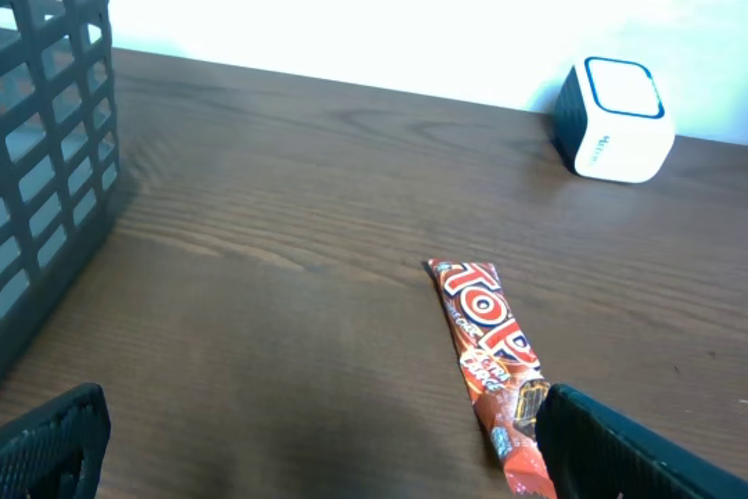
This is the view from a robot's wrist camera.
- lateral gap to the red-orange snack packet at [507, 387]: 0.104 m right.
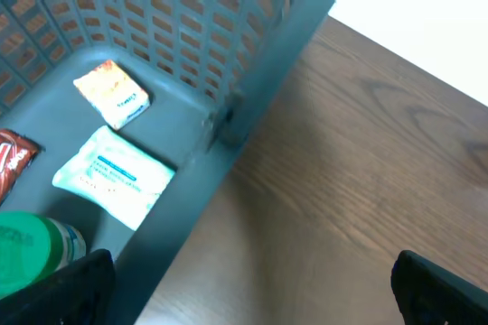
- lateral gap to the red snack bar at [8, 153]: 0.260 m left.
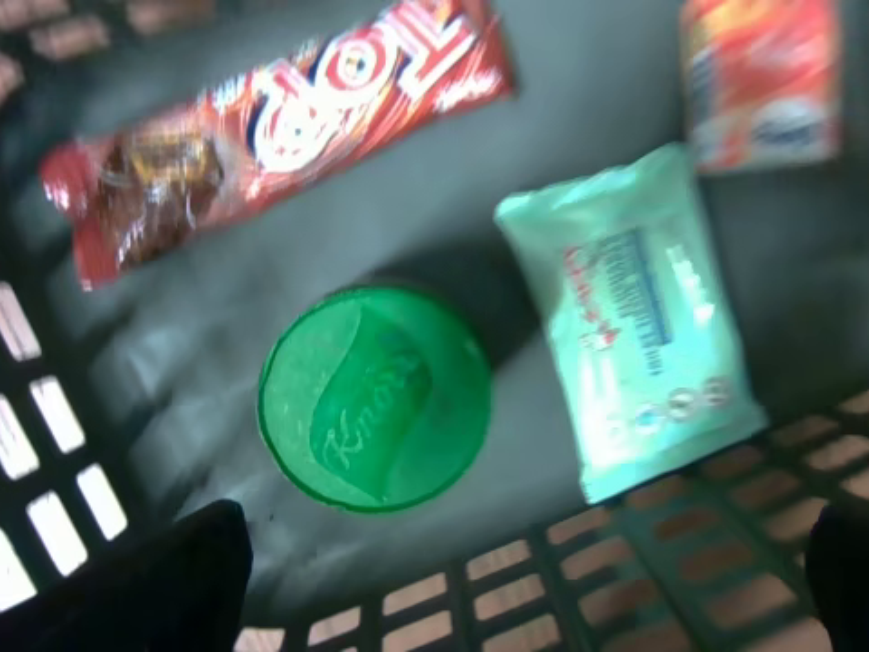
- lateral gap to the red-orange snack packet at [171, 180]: 0.126 m left.
